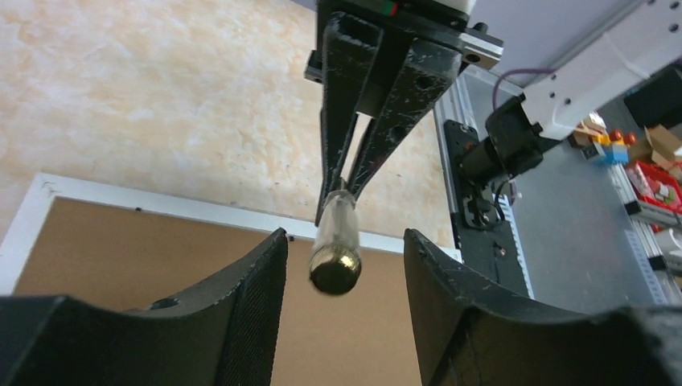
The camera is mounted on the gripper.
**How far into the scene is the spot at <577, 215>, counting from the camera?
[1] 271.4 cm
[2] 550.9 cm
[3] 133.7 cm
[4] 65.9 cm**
4

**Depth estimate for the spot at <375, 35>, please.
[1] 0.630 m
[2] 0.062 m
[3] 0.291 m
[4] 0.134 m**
4

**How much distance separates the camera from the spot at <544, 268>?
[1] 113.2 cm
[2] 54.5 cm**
2

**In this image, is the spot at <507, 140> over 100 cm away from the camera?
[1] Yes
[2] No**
2

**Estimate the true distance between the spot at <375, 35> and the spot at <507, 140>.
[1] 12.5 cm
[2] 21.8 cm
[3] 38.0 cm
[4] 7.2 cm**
3

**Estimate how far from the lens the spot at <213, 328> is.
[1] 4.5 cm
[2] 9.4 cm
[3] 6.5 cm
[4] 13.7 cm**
3

